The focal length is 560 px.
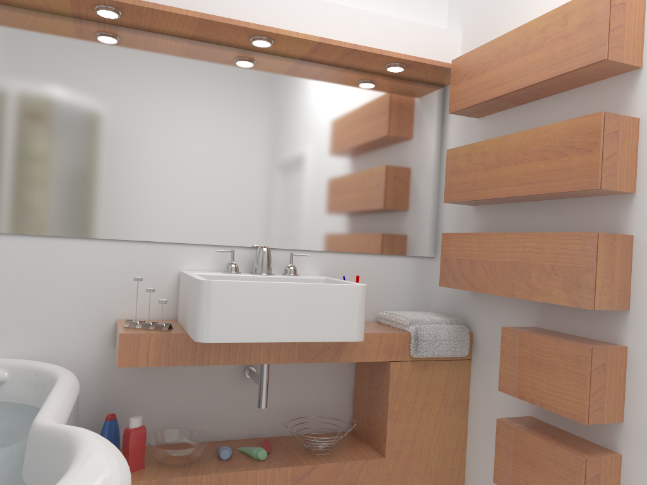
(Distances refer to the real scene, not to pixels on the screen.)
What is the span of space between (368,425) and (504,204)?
117 cm

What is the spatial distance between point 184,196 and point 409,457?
1506 mm

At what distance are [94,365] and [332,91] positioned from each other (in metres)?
1.62

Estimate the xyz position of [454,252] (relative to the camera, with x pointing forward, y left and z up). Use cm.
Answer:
(246, -58, -4)

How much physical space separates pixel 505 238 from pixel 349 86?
1087mm

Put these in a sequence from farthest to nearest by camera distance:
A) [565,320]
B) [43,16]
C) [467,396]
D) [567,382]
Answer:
[467,396], [43,16], [565,320], [567,382]

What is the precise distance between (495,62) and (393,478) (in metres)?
1.80

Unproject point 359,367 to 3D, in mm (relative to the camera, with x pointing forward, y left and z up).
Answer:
(2701, -172, -602)

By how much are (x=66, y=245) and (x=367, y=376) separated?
4.70ft

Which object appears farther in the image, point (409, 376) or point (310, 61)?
point (310, 61)

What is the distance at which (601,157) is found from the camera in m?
1.76

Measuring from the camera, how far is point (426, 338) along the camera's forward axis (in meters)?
2.43

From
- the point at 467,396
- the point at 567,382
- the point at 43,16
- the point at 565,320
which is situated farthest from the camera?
the point at 467,396

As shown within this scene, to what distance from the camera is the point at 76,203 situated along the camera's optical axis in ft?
7.46

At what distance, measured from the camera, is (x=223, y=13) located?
7.72 ft

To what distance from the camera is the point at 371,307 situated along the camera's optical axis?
9.11 feet

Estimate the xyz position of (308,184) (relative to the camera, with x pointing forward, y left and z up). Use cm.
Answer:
(264, 7, 28)

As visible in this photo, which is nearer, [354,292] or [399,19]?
[354,292]

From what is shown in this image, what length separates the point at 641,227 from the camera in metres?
1.79

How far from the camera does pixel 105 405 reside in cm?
233

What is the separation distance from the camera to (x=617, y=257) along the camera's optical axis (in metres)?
1.79

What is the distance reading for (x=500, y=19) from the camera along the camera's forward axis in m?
2.51

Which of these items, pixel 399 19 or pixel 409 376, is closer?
pixel 409 376
